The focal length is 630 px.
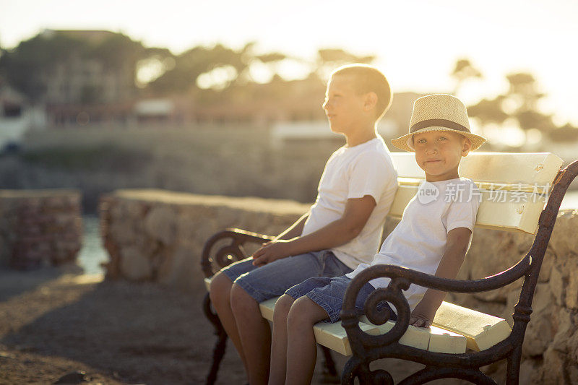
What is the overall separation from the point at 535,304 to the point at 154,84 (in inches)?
1722

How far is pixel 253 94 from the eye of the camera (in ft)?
146

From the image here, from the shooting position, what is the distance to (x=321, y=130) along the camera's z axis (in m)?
45.3

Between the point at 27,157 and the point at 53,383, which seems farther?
the point at 27,157

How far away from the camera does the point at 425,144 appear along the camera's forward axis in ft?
6.90

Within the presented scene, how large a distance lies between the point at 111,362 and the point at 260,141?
40.3 metres

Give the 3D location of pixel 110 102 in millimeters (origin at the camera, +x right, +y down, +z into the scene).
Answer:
(-13351, -6716, 47219)

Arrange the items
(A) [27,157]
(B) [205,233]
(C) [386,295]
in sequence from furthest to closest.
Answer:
(A) [27,157] → (B) [205,233] → (C) [386,295]

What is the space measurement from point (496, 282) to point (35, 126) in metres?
48.5

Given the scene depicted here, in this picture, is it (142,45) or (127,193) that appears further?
(142,45)

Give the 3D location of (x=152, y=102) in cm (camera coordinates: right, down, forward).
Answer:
(-998, -658, 4591)

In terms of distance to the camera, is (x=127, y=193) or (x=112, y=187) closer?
(x=127, y=193)

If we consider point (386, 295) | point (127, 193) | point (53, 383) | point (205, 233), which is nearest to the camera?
point (386, 295)

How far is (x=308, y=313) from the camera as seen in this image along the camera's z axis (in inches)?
75.9

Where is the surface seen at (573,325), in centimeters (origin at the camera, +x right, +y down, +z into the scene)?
(103, 48, 228)

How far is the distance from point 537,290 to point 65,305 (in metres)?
3.60

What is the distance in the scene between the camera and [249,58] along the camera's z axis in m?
43.7

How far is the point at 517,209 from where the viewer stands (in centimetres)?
202

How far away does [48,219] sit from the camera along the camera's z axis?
7738 millimetres

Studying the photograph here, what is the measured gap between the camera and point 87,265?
8398mm

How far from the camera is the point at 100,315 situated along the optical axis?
4527 mm

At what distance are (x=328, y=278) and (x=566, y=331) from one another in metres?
0.92

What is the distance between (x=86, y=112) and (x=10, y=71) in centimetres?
594
